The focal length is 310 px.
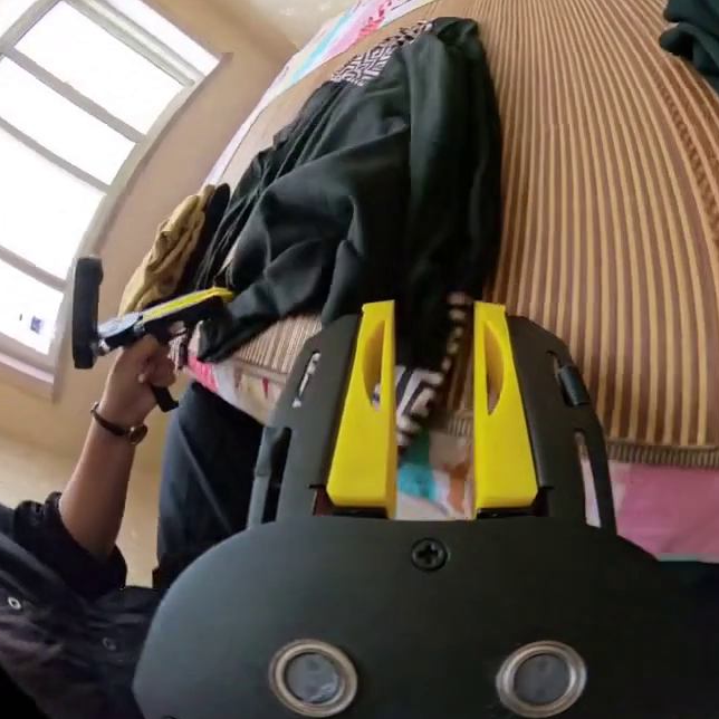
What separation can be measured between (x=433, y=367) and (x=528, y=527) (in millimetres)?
140

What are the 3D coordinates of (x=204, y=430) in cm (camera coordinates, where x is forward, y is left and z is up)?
(47.1, 24.6, -11.4)

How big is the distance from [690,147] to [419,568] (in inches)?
10.93

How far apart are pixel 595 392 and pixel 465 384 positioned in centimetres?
7.5

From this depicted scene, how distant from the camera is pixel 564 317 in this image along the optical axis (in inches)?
5.94

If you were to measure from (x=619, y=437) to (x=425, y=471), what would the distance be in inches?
4.48

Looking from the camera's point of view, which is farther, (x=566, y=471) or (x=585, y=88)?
(x=585, y=88)

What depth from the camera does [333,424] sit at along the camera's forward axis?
0.262 feet

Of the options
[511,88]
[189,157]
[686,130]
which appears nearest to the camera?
[686,130]

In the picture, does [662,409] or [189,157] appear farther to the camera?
[189,157]

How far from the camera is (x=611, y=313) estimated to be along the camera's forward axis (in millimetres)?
132

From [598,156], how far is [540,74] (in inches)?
6.25

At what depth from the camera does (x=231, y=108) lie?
136.8 centimetres

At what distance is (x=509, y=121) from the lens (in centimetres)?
21.0

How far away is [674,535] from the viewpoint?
90 millimetres

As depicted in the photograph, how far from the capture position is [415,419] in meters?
0.188

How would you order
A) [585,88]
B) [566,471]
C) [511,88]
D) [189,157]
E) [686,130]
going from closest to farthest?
[566,471] < [686,130] < [585,88] < [511,88] < [189,157]

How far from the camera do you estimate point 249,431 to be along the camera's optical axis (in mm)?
476

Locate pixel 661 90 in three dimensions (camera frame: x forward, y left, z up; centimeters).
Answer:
(10.8, -23.6, 21.7)

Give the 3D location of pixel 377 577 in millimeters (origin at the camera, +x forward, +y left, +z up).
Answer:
(47, -1, -37)

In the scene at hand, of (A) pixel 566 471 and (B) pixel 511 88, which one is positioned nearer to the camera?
(A) pixel 566 471

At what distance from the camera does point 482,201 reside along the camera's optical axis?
184 millimetres

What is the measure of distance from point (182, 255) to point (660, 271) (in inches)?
32.35
